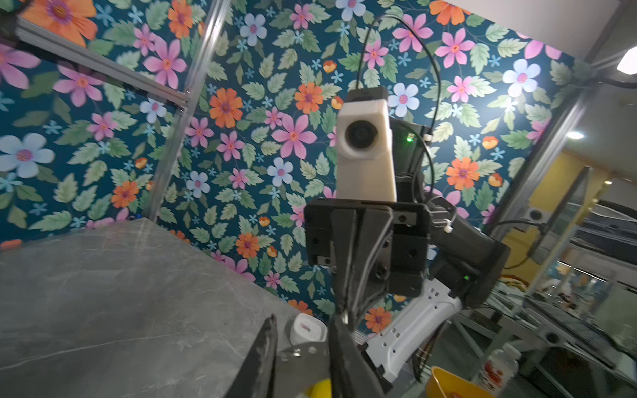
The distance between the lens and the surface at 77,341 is 13.7 inches.
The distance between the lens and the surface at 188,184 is 30.6 inches.
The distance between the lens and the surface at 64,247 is 19.1 inches.
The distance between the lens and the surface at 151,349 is 15.7 inches.
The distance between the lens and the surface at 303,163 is 28.9 inches.
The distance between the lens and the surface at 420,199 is 11.1 inches.
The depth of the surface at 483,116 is 26.4 inches.
